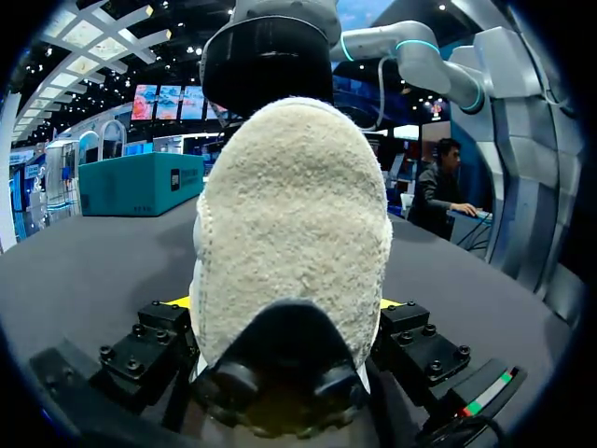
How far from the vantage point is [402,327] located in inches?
2.45

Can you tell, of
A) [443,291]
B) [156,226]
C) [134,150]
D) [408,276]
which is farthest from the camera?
[134,150]

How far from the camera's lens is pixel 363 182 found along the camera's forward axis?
5.5cm

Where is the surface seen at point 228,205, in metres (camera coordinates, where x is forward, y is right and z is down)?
(0.054, -0.018, -0.005)

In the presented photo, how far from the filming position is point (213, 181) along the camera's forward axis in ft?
0.179

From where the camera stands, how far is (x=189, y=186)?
544mm

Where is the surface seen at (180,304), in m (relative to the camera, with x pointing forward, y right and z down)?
(0.075, -0.052, 0.038)

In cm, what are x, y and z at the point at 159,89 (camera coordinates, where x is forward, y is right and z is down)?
(359.2, -374.0, -376.2)

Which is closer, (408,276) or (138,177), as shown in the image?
(408,276)

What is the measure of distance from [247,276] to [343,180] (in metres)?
0.038

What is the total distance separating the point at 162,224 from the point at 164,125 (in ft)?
18.465

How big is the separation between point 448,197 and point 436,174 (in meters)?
0.216

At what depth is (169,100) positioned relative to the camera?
12.600 feet

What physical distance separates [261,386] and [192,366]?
1.92 inches

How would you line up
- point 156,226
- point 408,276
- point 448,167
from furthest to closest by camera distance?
point 448,167, point 156,226, point 408,276

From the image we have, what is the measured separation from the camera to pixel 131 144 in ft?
12.595

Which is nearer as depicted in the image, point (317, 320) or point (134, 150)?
point (317, 320)

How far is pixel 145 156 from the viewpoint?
311mm

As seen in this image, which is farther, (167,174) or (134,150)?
(134,150)

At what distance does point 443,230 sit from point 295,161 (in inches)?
57.86

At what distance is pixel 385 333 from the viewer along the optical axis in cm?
6.6

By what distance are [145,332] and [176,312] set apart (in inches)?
0.69

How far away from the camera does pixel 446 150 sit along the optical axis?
1.079m
